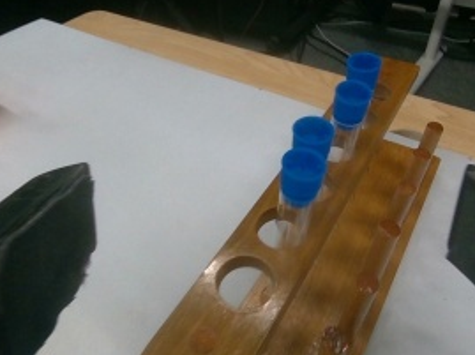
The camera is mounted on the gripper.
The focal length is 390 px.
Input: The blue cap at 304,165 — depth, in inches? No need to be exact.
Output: 6 in
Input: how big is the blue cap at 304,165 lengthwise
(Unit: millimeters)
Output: 21 mm
